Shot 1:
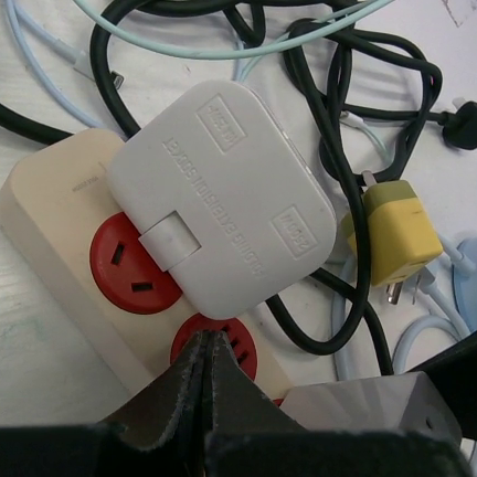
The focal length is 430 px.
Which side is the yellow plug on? right
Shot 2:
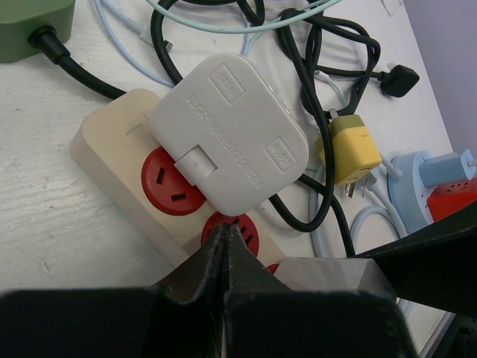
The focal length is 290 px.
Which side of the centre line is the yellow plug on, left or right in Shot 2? right
